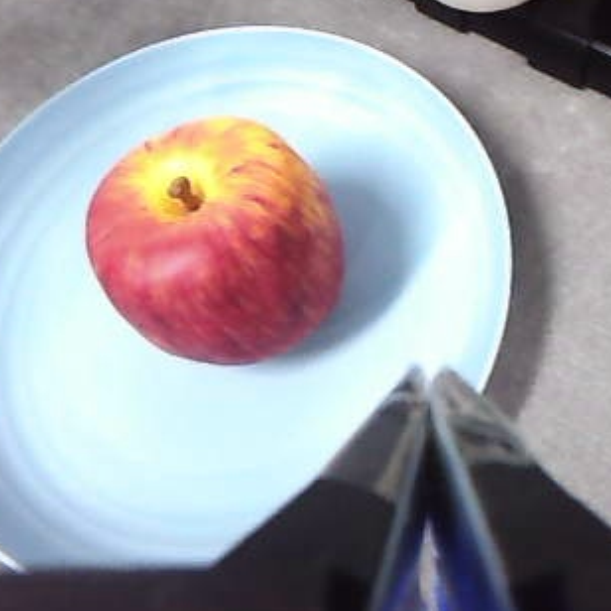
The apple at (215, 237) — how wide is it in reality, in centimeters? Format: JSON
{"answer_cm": 6.7}
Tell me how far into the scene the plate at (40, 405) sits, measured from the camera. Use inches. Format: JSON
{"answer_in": 11.6}
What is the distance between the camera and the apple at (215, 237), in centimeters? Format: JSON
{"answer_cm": 24.3}
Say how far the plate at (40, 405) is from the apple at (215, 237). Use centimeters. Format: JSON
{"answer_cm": 10.4}
